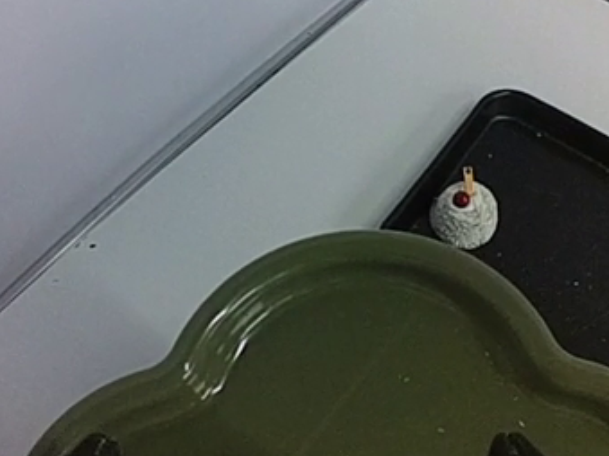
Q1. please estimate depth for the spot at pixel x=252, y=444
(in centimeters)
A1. 17.1cm.

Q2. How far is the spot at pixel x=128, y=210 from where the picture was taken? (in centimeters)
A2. 51.1cm.

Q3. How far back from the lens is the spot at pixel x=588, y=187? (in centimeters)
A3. 51.7cm.

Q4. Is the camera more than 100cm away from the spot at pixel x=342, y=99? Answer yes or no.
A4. No.

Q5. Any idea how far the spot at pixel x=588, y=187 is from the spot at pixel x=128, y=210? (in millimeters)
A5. 411mm.

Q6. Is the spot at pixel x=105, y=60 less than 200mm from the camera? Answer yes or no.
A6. No.

